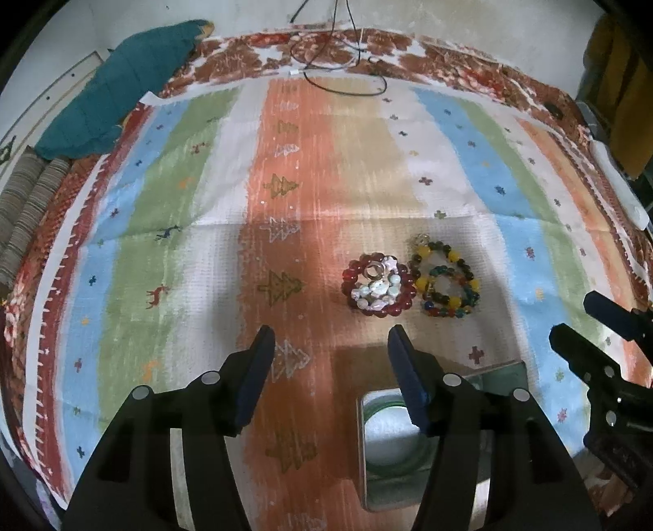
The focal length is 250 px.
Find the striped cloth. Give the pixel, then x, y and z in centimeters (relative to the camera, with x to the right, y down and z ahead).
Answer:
(286, 172), at (-5.6, -12.3, 29.9)

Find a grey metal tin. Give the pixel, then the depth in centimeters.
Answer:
(506, 374), 16.1 centimeters

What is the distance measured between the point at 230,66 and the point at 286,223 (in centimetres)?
57.2

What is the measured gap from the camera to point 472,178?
1.053ft

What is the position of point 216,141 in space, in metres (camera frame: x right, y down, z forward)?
(-0.178, -0.201, 0.328)

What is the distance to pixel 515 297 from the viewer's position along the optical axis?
9.49 inches

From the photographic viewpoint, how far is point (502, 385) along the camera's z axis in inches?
6.49

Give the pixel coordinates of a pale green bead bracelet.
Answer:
(394,290)

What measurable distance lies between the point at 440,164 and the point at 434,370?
0.34m

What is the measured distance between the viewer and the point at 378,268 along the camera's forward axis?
249 millimetres

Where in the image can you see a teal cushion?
(123, 82)

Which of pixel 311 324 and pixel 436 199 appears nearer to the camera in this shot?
pixel 311 324

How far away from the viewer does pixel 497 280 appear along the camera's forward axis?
250mm

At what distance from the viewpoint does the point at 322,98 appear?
1.277 feet

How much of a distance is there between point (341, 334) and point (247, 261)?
0.12 m

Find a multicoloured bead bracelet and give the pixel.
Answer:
[447, 286]

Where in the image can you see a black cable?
(345, 94)

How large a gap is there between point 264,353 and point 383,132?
1.227 feet

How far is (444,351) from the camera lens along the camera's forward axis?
21.7 centimetres

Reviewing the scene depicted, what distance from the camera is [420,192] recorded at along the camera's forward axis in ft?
0.98

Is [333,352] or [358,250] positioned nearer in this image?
[333,352]

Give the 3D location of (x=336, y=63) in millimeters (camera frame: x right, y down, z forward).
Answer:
(15, -524, 480)

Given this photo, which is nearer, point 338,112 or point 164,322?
point 164,322
